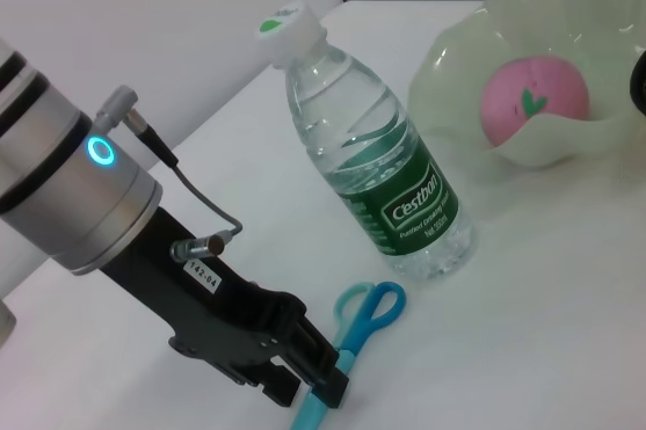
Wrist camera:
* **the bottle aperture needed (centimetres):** 5.5
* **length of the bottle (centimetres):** 17.9
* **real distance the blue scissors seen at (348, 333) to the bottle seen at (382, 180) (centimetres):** 10.5
